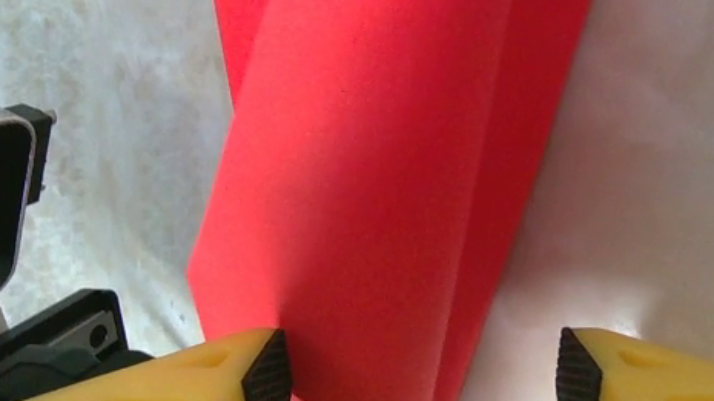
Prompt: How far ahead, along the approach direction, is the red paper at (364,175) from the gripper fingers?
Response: Approx. 0.011 meters

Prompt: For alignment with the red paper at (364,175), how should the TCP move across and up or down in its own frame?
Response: Left by 0.009 meters and up by 0.026 meters

